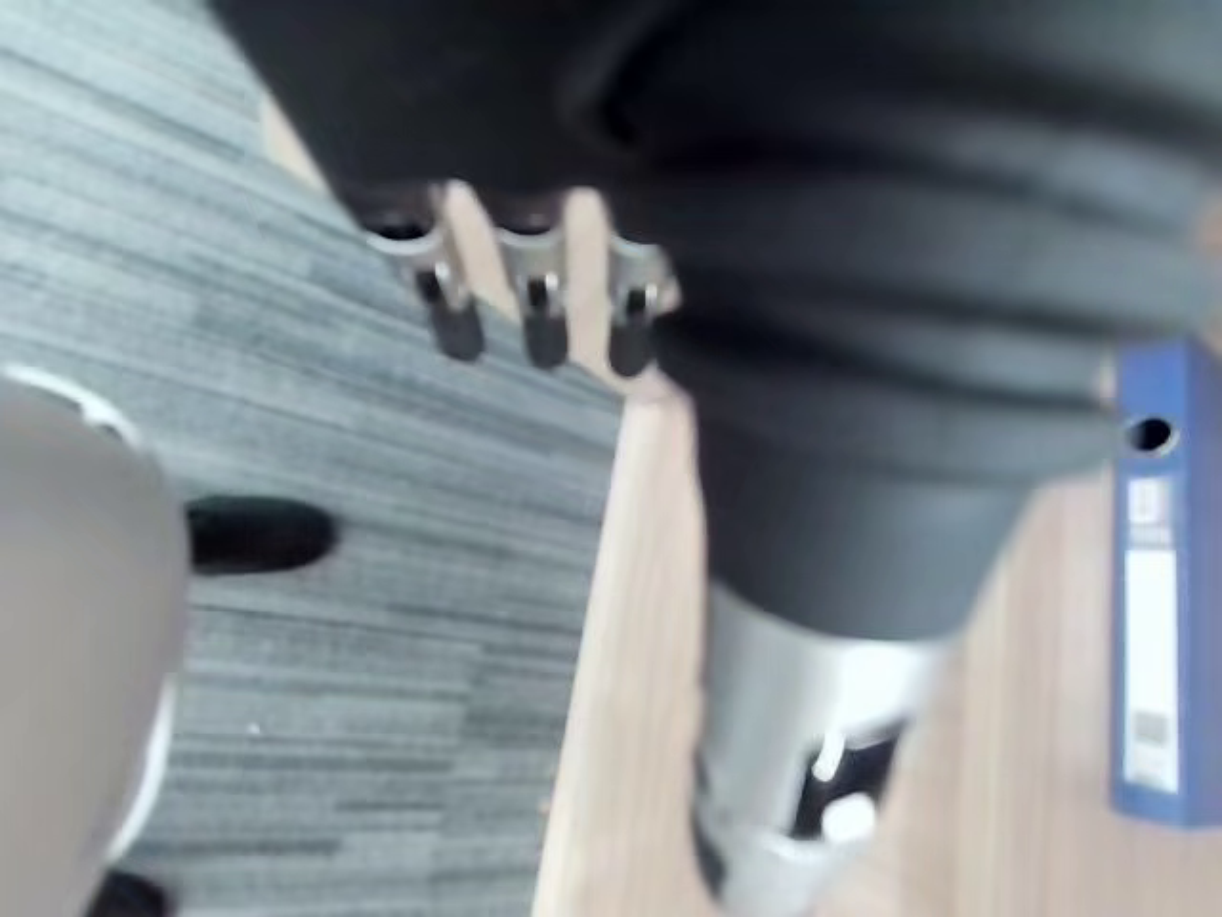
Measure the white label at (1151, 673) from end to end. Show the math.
Physical size ≈ 13.2 cm
Endpoints: (1151, 551), (1151, 786)
Size in pixels = 786 - 551 = 235 px
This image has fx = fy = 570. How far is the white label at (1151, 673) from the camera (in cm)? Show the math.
Depth = focal length × physical size / size in pixels = 570 × 13.2 / 235 = 32.0 cm
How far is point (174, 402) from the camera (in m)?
0.478
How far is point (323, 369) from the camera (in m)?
0.537
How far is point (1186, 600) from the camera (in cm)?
32.2
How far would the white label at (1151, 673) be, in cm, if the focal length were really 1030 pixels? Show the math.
Depth = focal length × physical size / size in pixels = 1030 × 13.2 / 235 = 57.9 cm
